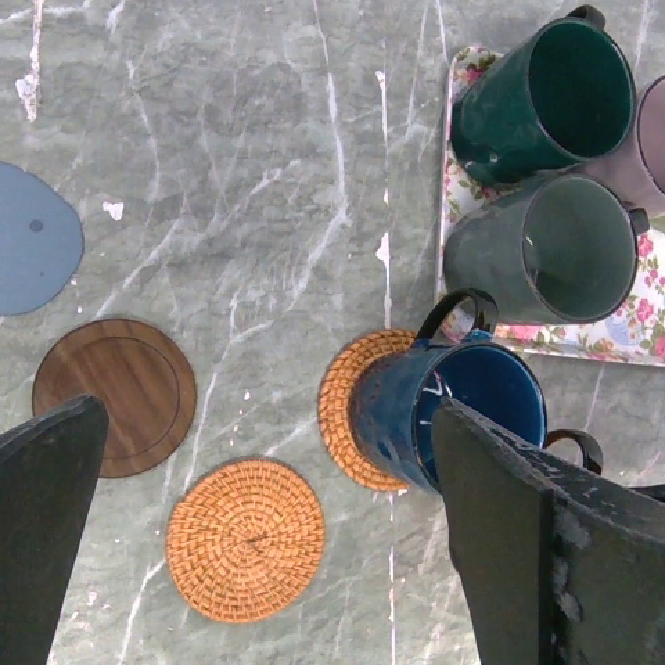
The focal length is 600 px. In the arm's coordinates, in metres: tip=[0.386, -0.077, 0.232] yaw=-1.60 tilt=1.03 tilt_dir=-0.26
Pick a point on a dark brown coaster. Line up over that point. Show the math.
Dark brown coaster: pixel (117, 360)
Spot straight below the gripper: (148, 399)
Gap right in the image ≈ -0.019 m
Gap up in the image ≈ 0.021 m
Image right, in the arm's axes = (cos(yaw), sin(yaw)) = (cos(-1.60), sin(-1.60)) = (-0.029, -1.000)
Image up, in the arm's axes = (-sin(yaw), cos(yaw)) = (1.000, -0.029)
Move = gap right · image right + gap up · image up = -0.019 · (-0.029, -1.000) + 0.021 · (1.000, -0.029) = (0.022, 0.018) m
Target = tip + move = (0.386, -0.077) + (0.022, 0.018) = (0.408, -0.059) m
Length of the move = √(0.022² + 0.018²) = 0.028 m
Already lined up (within 0.02 m)? 0.028 ≥ 0.02, so no
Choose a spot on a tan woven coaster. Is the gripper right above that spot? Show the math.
Tan woven coaster: pixel (244, 541)
Spot straight below the gripper: (148, 399)
Gap right in the image ≈ 0.061 m
Gap up in the image ≈ -0.085 m
Image right, in the arm's axes = (cos(yaw), sin(yaw)) = (cos(-1.60), sin(-1.60)) = (-0.029, -1.000)
Image up, in the arm's axes = (-sin(yaw), cos(yaw)) = (1.000, -0.029)
Move = gap right · image right + gap up · image up = 0.061 · (-0.029, -1.000) + (-0.085) · (1.000, -0.029) = (-0.087, -0.059) m
Target = tip + move = (0.386, -0.077) + (-0.087, -0.059) = (0.299, -0.136) m
Length of the move = √((-0.087)² + (-0.059)²) = 0.105 m
Lined up (within 0.02 m)? 0.105 ≥ 0.02, so no
